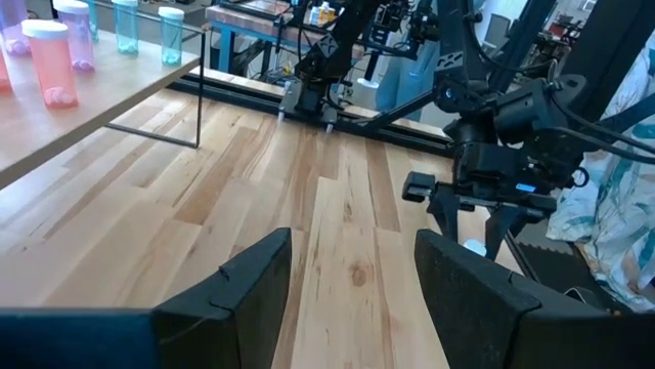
(1) How far does the pink bottle located at <46, 32> sit from the gripper fingertips? Tell me briefly.
Solution: From the end effector fingertips to the pink bottle located at <46, 32> it is 29.2 cm.
